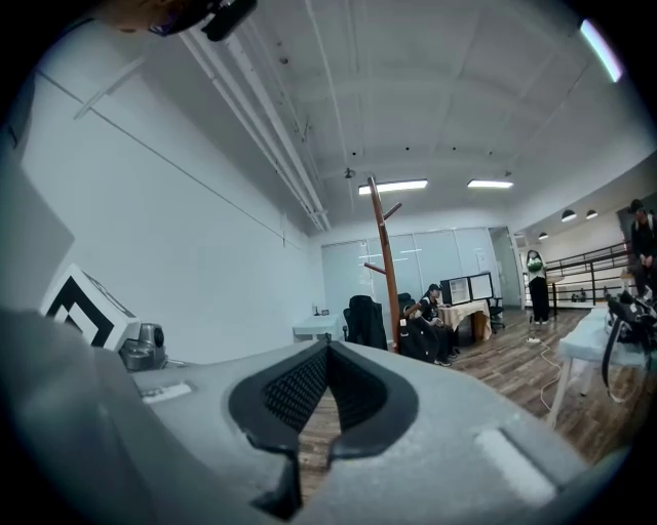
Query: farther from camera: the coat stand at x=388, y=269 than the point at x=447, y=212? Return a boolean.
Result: False
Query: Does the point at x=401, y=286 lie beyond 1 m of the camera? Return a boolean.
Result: True
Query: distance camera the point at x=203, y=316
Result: 90 cm.
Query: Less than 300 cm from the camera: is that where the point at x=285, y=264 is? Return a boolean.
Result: True
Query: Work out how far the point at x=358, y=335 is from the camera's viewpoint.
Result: 200 cm.
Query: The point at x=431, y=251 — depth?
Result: 318 cm.
